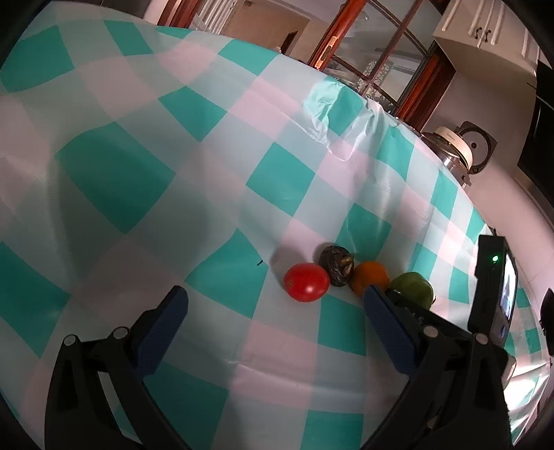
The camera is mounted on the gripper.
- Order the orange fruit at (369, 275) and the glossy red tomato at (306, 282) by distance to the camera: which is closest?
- the glossy red tomato
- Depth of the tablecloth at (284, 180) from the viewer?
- 20.9 centimetres
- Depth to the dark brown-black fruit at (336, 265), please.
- 19.6 centimetres
